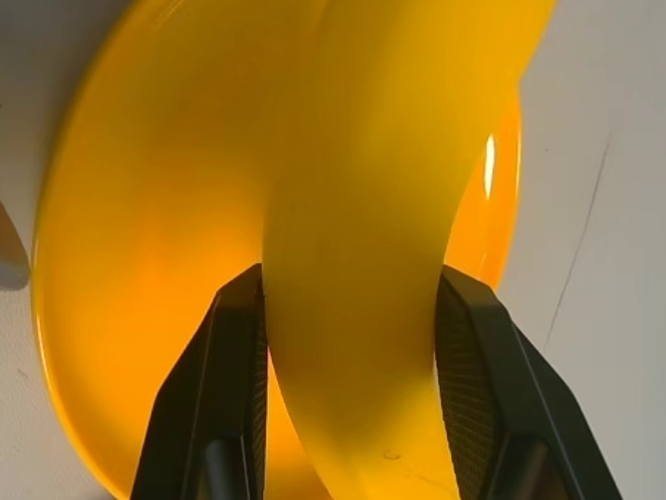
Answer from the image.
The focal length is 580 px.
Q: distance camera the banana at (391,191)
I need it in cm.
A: 9.8 centimetres.
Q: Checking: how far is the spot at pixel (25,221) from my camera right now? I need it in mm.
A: 139 millimetres.
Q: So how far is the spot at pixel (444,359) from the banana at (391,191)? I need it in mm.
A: 37 millimetres.
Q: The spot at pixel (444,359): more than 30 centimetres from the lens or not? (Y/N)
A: N.
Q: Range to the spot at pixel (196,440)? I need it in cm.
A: 7.8 centimetres.
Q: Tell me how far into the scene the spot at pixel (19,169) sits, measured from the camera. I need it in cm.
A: 13.6 centimetres.
